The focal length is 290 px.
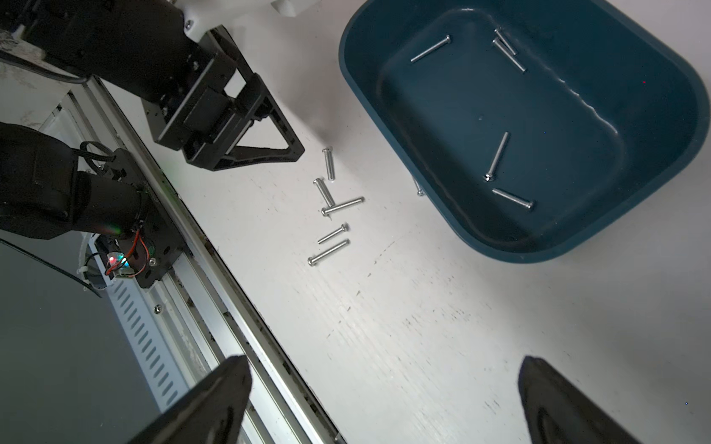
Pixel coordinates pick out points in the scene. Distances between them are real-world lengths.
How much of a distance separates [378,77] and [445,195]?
13.9 centimetres

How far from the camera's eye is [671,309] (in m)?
0.183

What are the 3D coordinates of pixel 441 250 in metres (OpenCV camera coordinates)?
(0.076, 0.023, 0.248)

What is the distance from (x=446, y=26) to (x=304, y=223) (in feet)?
0.787

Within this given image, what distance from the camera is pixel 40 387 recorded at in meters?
0.402

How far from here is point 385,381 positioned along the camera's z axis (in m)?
0.247

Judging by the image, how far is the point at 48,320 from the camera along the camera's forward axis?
16.59 inches

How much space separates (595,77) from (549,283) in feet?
0.509

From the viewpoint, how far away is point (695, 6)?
205mm

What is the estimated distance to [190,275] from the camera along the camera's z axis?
0.347m

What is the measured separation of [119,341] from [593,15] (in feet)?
1.796

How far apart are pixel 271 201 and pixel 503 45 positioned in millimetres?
277

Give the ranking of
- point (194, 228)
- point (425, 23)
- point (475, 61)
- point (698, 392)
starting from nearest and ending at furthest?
point (698, 392) < point (475, 61) < point (425, 23) < point (194, 228)

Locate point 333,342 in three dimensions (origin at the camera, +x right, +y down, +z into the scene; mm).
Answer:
(-19, 103, 270)

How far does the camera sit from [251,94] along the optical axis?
193mm

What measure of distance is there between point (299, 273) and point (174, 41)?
0.653 ft

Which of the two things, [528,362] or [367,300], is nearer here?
[528,362]

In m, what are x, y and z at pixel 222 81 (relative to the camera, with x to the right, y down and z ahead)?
(-0.083, -0.083, 0.183)

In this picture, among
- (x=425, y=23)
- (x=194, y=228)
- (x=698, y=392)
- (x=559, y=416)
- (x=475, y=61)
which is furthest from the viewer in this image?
(x=194, y=228)

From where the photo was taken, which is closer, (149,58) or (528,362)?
(528,362)

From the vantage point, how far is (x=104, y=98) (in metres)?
0.474

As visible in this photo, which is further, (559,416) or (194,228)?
(194,228)

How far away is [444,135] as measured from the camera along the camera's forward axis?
262 millimetres
